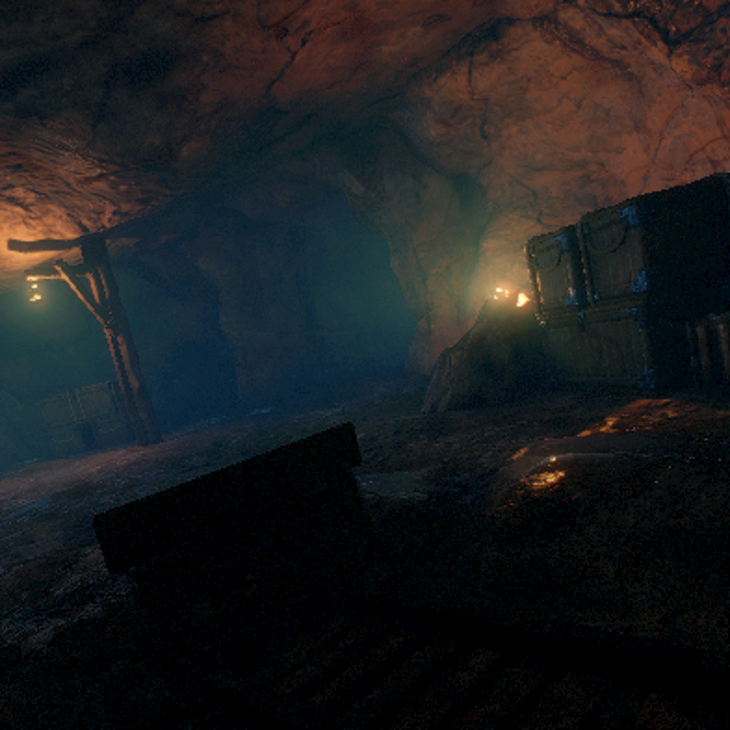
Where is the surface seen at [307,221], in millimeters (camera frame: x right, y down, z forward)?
(-1700, -4027, 17840)

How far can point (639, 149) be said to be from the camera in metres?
10.0

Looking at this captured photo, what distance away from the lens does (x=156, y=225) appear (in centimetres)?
1426

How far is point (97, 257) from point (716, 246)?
38.7ft

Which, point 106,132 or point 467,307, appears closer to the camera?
point 106,132

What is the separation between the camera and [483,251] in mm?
11712

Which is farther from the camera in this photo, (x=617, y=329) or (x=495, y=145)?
(x=495, y=145)

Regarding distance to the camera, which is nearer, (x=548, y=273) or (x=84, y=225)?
(x=548, y=273)

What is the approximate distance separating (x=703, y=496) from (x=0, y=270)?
47.8ft

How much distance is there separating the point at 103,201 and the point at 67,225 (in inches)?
48.8

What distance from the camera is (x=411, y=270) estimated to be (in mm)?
13099

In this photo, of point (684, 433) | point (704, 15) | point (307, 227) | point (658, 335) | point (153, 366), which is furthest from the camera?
point (153, 366)

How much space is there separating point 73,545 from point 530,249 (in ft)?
19.7

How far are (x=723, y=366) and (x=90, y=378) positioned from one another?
19.5 metres

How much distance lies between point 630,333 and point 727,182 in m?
1.49

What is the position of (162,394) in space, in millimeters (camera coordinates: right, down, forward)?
(-6839, 1043, 19751)

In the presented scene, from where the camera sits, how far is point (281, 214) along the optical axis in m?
15.2

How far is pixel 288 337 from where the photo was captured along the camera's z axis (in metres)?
17.5

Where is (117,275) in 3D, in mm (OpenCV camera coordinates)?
(-7605, -2666, 18423)

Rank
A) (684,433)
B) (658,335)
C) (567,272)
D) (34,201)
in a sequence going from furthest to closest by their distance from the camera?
(34,201) → (567,272) → (658,335) → (684,433)

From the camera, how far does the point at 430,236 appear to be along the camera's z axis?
42.0ft

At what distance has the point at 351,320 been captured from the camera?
20312 millimetres

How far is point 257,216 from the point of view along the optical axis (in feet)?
49.9
